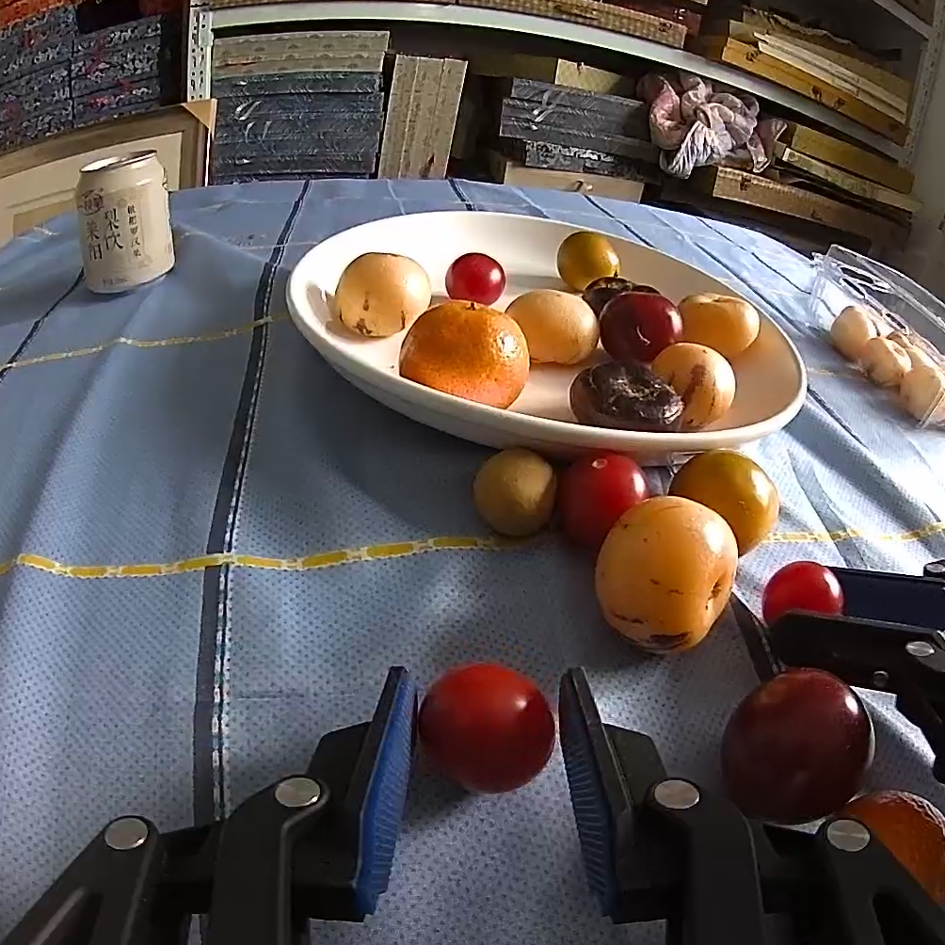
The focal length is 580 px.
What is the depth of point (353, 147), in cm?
107.3
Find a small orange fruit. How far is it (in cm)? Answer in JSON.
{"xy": [462, 348], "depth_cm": 18.8}
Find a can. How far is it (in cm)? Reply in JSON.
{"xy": [121, 196], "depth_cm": 25.2}
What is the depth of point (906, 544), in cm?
22.3
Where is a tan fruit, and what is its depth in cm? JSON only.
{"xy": [665, 565], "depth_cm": 14.1}
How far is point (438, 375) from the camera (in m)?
0.191
